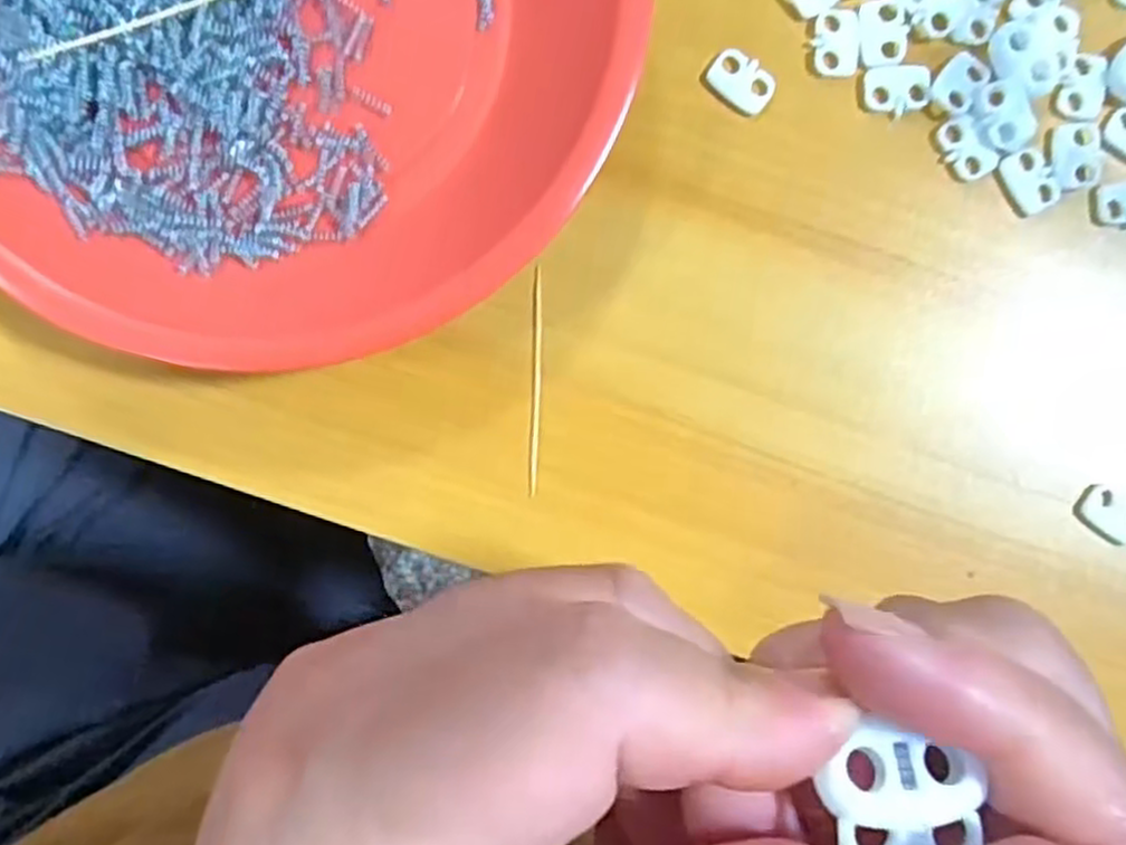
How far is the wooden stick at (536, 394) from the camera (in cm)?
23.0
